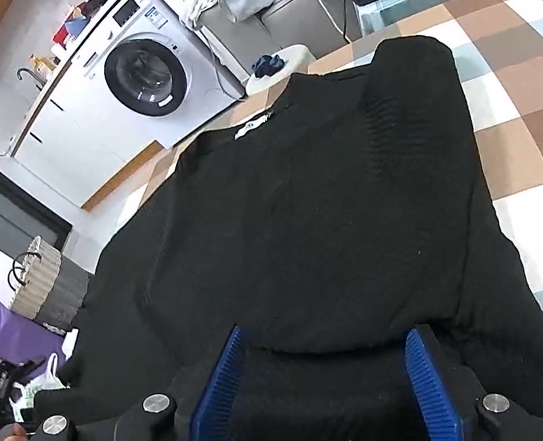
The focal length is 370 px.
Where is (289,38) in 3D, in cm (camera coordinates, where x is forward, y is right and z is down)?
(152.2, 6.1, -84.3)

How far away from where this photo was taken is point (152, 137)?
242.0cm

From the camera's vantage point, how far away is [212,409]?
86 millimetres

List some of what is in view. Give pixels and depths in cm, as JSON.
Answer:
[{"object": "black sweater", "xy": [309, 215], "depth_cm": 26.9}]

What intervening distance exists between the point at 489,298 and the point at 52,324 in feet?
5.991

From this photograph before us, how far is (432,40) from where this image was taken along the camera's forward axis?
0.898ft

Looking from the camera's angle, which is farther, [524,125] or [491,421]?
[524,125]

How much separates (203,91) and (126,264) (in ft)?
5.498

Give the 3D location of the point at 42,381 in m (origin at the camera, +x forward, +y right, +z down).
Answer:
(1.195, -0.997, 0.644)

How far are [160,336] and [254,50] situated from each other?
5.067 feet

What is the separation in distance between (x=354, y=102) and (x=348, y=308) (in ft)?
0.691

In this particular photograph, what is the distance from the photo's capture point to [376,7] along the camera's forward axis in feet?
2.392

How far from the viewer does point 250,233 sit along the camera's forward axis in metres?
0.304

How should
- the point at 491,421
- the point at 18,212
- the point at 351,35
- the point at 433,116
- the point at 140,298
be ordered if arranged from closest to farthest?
the point at 491,421
the point at 433,116
the point at 140,298
the point at 351,35
the point at 18,212

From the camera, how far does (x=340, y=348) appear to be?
0.617 feet

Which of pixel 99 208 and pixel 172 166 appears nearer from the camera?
pixel 172 166

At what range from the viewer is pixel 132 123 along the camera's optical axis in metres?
2.291

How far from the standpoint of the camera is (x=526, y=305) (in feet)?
0.431
